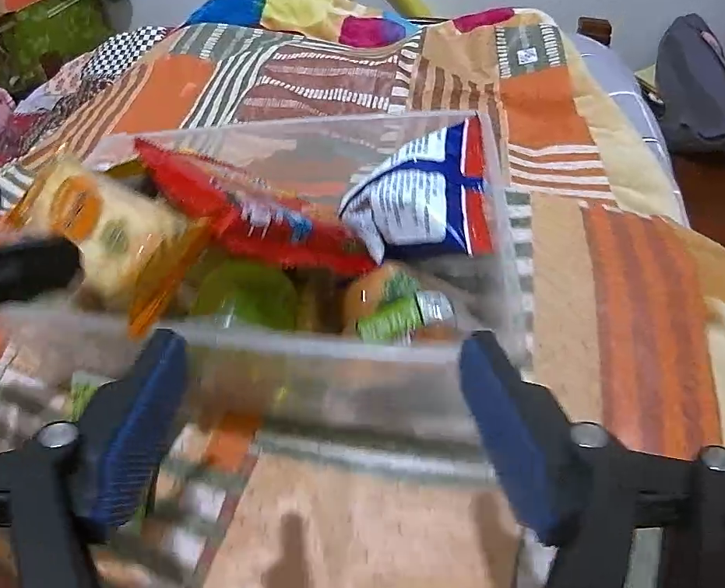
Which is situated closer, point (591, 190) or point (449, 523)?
point (449, 523)

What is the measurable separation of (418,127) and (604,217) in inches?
5.18

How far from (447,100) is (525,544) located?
19.76 inches

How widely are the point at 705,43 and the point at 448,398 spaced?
1.559 metres

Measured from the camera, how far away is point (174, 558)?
6.84 inches

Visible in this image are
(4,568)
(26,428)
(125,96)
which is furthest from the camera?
(125,96)

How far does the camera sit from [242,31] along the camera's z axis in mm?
660

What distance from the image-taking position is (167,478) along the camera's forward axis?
0.658ft

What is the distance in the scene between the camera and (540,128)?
0.476 m

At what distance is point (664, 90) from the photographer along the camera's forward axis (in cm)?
117.7

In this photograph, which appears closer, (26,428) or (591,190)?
(26,428)

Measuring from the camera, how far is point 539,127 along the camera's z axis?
479 mm

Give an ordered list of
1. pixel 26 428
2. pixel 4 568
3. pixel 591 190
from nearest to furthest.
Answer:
pixel 4 568 < pixel 26 428 < pixel 591 190

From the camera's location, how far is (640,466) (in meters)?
0.074

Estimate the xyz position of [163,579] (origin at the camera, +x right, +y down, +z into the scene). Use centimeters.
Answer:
(-7.9, 12.6, 16.7)

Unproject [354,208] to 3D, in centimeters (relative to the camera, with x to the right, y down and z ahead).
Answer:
(-0.4, -4.1, 23.1)

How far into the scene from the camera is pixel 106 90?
629mm

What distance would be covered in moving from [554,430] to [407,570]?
0.120 meters

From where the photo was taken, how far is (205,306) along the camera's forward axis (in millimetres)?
182

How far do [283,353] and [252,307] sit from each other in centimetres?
3.4

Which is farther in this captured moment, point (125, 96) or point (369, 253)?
point (125, 96)

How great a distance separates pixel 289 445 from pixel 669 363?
18.5 centimetres

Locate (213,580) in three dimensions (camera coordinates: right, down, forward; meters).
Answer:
(-0.057, 0.122, 0.167)
